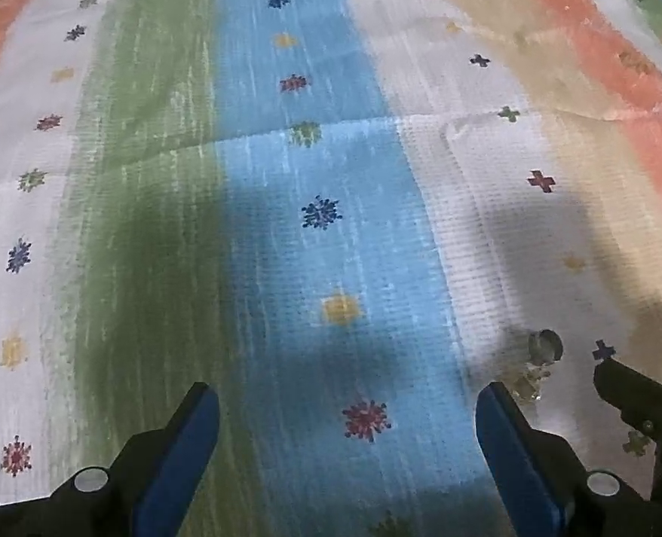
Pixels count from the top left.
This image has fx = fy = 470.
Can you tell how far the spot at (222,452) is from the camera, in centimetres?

19.8

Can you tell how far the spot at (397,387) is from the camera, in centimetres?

22.0

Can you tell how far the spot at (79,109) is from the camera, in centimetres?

29.3

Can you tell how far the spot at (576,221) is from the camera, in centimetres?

26.4

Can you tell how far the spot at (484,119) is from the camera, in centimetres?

29.7

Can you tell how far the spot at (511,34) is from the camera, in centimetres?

35.4

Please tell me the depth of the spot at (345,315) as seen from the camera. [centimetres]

23.6

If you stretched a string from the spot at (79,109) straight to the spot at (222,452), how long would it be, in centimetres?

26.2

